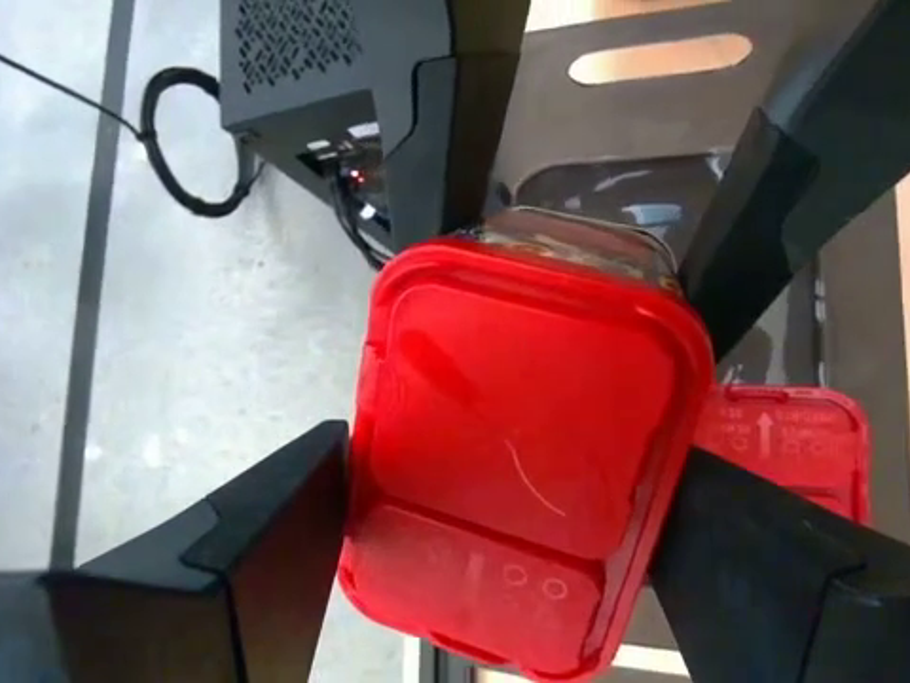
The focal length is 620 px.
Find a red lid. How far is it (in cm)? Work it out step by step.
Position in the image: (535, 367)
Opposite edges: (358, 409), (668, 504)
Apparent size = √((668 - 358)² + (504 - 409)²) = 324 px
Real size ≈ 4.6 cm
Distance = focal length · real size / apparent size = 620 · 4.6 / 324 = 8.8 cm
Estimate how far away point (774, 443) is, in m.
0.160
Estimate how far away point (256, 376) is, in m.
1.272
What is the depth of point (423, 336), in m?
0.084
